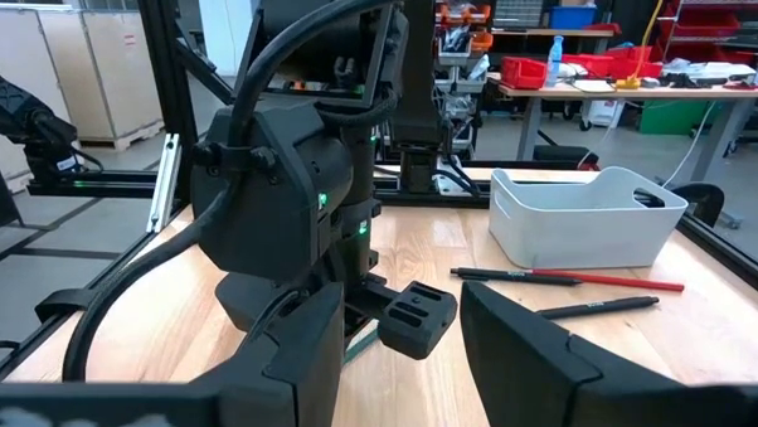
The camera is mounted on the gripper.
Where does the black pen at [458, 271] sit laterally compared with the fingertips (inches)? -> right: 3.9 inches
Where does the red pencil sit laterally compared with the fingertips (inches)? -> right: 9.6 inches
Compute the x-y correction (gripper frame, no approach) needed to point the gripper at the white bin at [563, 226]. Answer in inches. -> right: 8.3 inches, down: 3.8 inches
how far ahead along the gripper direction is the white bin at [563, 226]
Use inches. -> 12.7 inches
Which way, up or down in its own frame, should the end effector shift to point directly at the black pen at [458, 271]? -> down
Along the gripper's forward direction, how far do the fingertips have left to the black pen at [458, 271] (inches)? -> 12.8 inches
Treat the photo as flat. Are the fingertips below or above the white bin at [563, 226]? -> below
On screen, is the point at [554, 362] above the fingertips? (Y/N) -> N
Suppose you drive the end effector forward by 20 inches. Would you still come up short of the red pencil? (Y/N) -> N
